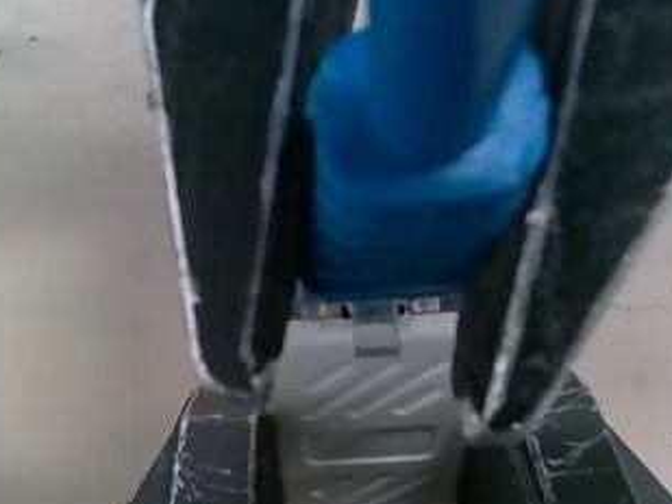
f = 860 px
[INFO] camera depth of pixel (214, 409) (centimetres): 8.0
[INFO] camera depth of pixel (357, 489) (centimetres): 8.7
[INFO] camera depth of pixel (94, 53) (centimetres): 15.1
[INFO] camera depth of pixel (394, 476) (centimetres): 8.6
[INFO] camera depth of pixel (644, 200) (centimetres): 5.0
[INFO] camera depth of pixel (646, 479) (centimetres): 6.9
